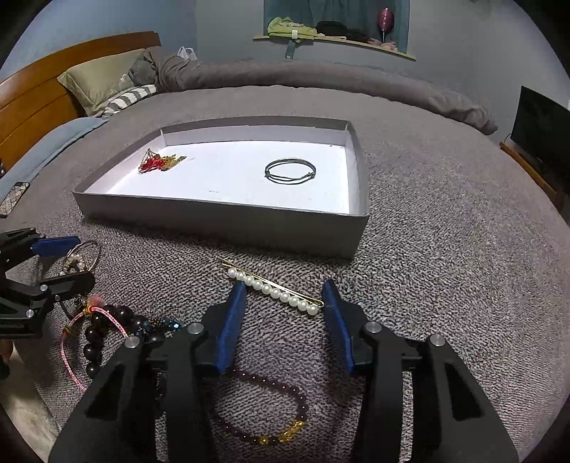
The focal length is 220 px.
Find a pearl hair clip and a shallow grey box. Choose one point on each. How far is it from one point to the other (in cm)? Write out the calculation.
Pearl hair clip: at (307, 304), depth ~ 11.5 cm
Shallow grey box: at (313, 232), depth ~ 12.2 cm
Offset in the image plane ~ 4.0 cm
Depth offset = 12.2 - 11.5 = 0.7 cm
Distance = sqrt(offset in the image plane**2 + depth offset**2) = sqrt(4.0**2 + 0.7**2) = 4.1 cm
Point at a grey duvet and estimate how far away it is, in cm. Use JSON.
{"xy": [464, 254], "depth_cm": 12.8}
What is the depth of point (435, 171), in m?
0.231
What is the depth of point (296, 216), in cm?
11.6
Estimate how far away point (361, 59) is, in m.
1.499
